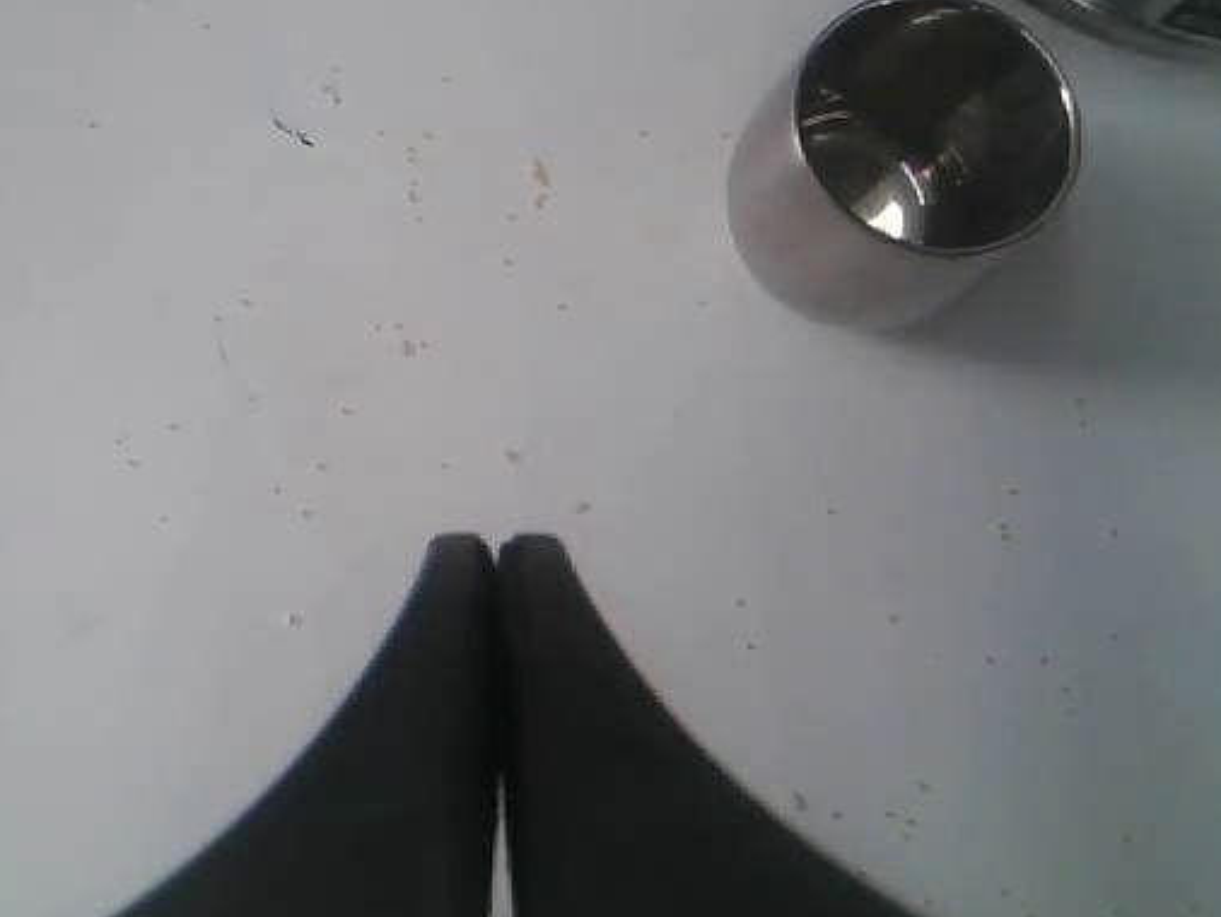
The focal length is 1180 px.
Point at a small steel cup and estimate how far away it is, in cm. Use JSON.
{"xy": [910, 153], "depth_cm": 33.3}
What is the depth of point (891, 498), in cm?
32.1
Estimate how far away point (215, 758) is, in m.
0.296
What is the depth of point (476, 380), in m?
0.327
